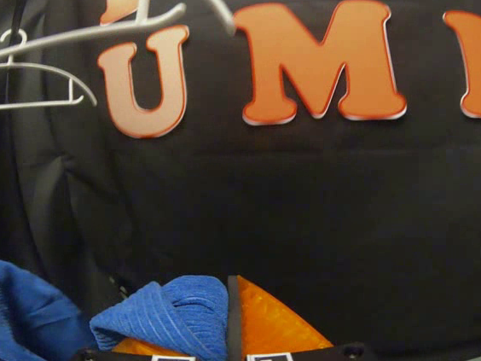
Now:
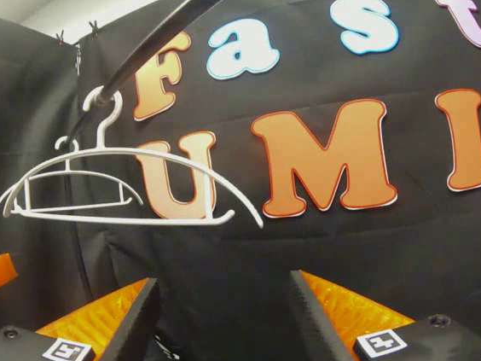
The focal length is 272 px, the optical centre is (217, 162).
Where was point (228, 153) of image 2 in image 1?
[203, 50]
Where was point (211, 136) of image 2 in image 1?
[184, 30]
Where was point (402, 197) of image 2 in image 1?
[410, 112]
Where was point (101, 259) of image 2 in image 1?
[57, 189]
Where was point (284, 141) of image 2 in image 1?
[271, 34]
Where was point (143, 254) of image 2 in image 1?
[104, 183]
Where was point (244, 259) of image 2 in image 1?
[217, 182]
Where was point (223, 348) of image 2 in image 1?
hidden
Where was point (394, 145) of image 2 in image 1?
[400, 52]
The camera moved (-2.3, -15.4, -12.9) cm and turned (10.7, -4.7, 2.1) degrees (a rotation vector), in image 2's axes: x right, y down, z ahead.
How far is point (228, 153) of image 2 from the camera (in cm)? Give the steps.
In image 1: (203, 50)
Lens distortion: too large to triangulate
Estimated depth ≈ 79.7 cm
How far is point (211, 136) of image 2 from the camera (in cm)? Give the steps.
In image 1: (184, 30)
Lens distortion: too large to triangulate
Estimated depth ≈ 82.5 cm
